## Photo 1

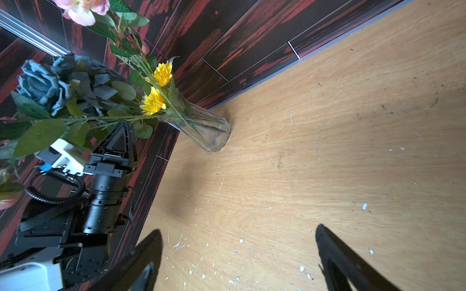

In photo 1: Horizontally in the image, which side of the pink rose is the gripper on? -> right
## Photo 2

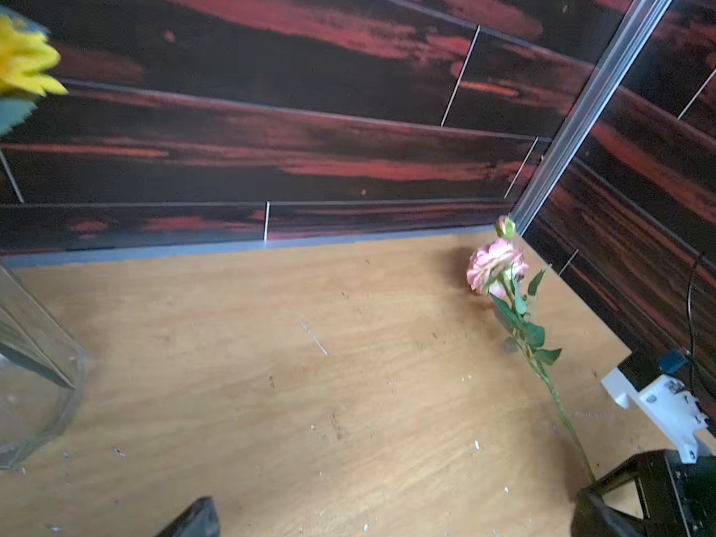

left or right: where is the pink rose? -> right
